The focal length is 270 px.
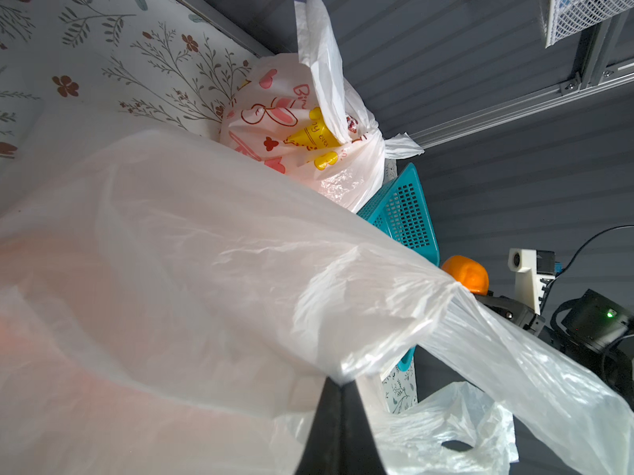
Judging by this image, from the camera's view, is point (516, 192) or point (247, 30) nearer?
point (247, 30)

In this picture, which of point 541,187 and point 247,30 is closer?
point 247,30

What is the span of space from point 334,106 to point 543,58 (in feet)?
1.813

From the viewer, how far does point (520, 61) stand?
48.9 centimetres

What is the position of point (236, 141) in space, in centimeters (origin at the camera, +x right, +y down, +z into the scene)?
(-9.1, -10.4, 31.5)

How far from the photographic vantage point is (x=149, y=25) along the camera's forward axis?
0.992 feet

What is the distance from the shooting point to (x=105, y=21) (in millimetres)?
272

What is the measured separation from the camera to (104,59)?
0.880 feet

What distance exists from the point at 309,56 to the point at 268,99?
16.6 centimetres

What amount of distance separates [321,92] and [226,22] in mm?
287

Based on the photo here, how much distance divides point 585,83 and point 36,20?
0.855m

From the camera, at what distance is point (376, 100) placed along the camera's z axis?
1.988ft

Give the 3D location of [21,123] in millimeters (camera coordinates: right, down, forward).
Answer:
(-224, -82, 222)

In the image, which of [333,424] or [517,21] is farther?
[517,21]

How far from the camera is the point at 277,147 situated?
1.027 ft

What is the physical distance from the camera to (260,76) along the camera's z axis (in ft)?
1.118

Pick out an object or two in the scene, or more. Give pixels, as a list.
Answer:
- open plastic bag (204, 268)

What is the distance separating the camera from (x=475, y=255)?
0.675m
